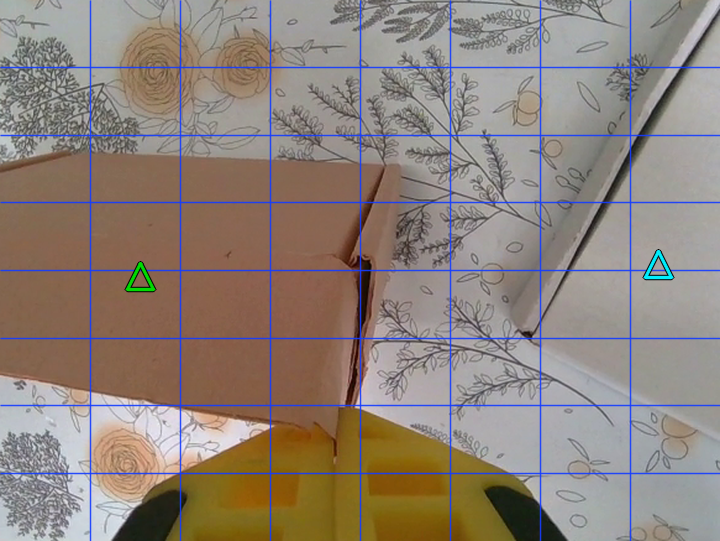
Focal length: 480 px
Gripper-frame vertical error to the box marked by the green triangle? 1.0 in up
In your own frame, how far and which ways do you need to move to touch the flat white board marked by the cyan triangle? 4.3 in right, 0.0 in up, 2.9 in forward
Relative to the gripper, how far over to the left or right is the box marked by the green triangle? 1.5 in left
